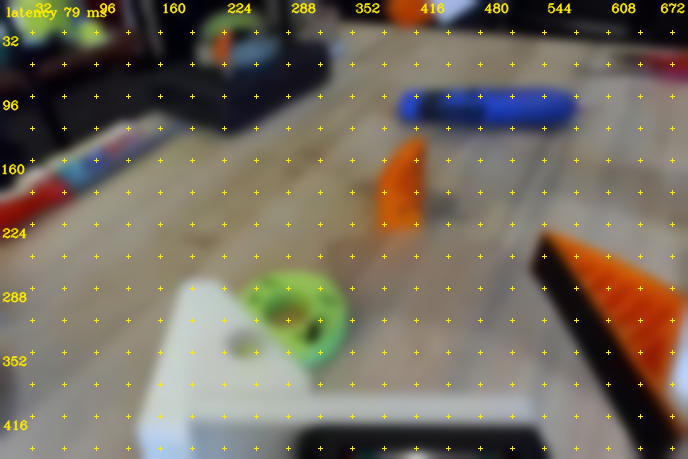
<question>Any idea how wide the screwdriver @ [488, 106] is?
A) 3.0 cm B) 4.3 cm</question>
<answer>B) 4.3 cm</answer>
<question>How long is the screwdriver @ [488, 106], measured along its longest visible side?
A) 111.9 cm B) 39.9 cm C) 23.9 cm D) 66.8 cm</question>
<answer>C) 23.9 cm</answer>
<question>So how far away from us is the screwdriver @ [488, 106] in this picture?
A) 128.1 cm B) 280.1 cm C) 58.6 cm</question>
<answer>C) 58.6 cm</answer>
